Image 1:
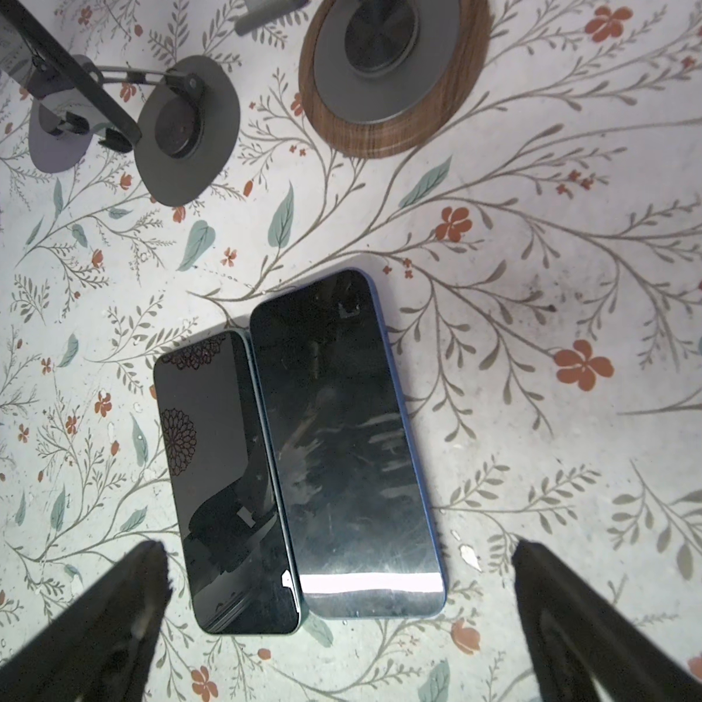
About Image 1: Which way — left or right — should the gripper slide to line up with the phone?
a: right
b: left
b

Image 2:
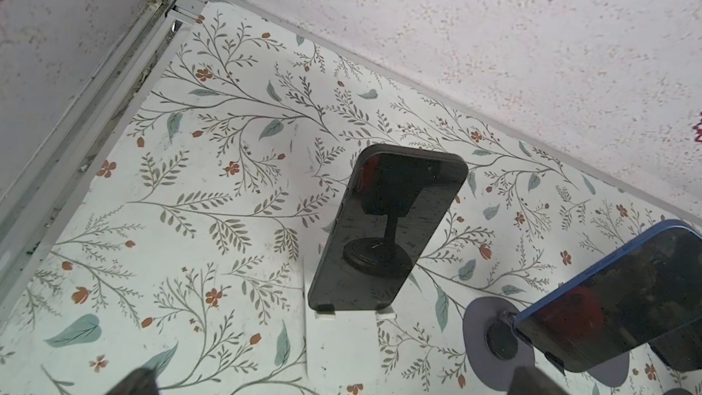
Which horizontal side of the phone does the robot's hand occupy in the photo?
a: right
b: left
b

